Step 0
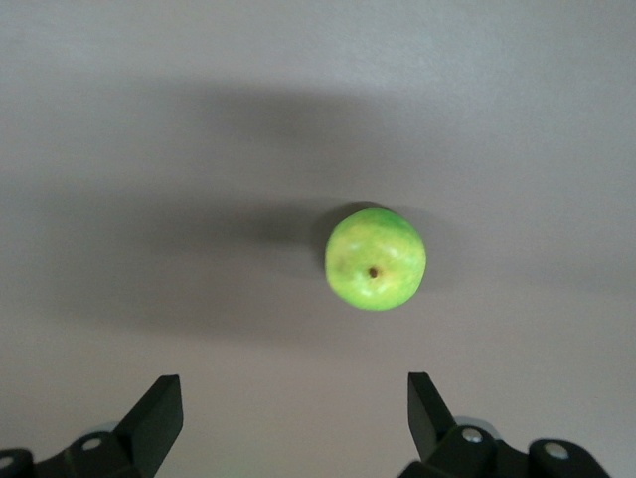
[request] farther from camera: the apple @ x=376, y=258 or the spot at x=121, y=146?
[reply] the spot at x=121, y=146
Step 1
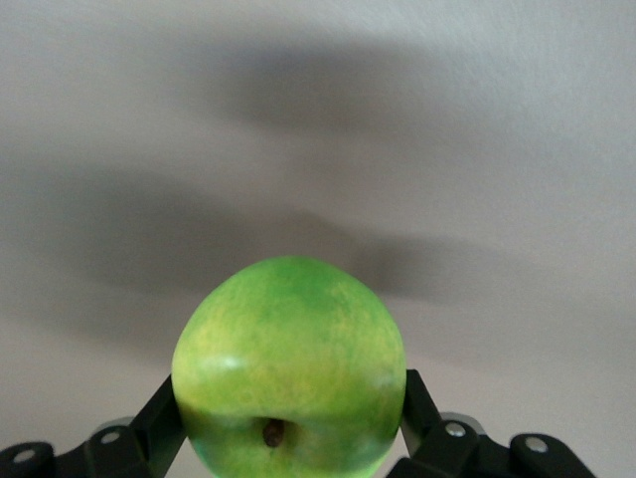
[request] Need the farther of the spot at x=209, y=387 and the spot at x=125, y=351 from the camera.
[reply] the spot at x=125, y=351
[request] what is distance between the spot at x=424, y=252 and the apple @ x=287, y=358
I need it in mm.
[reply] 125 millimeters
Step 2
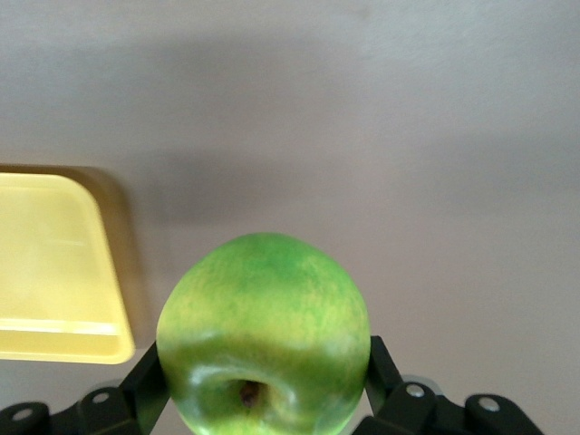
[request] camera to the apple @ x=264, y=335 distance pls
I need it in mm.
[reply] 108 millimeters
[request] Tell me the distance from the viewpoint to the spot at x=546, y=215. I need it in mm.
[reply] 364 millimeters
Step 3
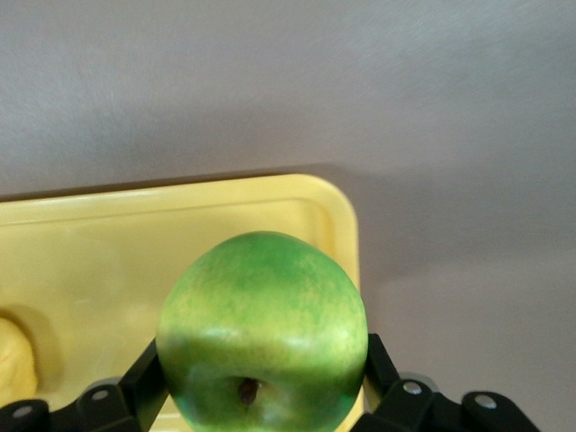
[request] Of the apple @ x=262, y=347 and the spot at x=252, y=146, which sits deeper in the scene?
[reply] the spot at x=252, y=146
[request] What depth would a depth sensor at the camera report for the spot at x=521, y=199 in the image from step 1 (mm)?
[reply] 193 millimeters
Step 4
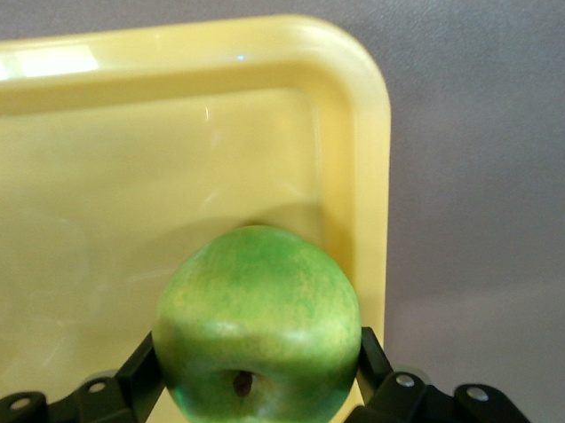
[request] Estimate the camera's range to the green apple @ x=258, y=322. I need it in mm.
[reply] 109 millimeters
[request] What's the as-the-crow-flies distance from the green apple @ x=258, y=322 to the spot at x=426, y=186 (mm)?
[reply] 108 millimeters
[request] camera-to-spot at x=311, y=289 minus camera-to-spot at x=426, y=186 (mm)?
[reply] -49 millimeters
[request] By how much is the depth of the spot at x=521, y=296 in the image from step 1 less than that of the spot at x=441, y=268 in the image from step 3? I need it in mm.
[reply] 40 millimeters
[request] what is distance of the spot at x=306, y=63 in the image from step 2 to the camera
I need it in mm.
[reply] 307 millimeters
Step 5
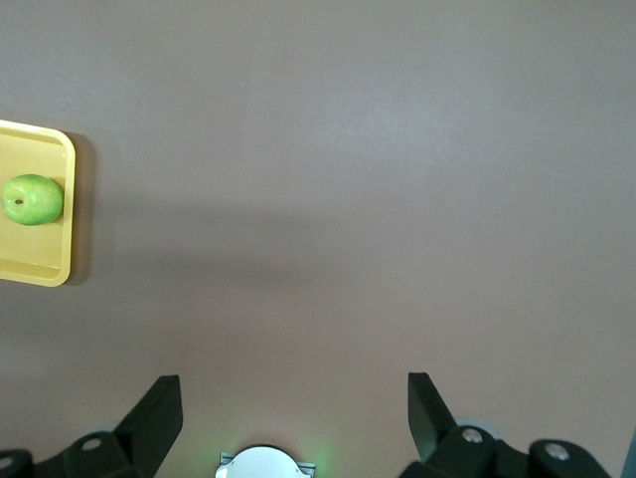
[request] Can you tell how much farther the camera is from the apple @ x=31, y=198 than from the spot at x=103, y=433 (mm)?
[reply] 474 millimeters
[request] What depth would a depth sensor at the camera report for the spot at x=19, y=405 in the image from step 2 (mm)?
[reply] 100 millimeters
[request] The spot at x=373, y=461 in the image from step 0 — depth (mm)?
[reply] 463 millimeters
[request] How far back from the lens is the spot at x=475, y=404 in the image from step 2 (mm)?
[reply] 98 millimeters
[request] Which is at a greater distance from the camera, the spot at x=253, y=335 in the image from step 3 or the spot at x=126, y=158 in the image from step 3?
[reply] the spot at x=126, y=158 in the image from step 3
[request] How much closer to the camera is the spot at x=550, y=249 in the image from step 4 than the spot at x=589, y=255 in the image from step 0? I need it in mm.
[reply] 164 millimeters
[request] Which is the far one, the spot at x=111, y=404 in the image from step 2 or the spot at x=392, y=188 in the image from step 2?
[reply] the spot at x=392, y=188 in the image from step 2
